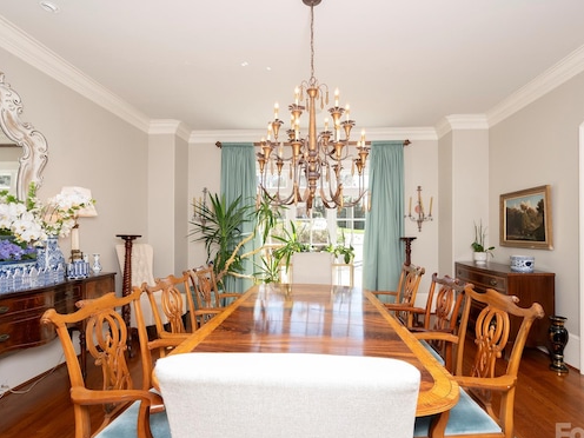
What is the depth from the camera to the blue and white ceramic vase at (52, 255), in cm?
254.5
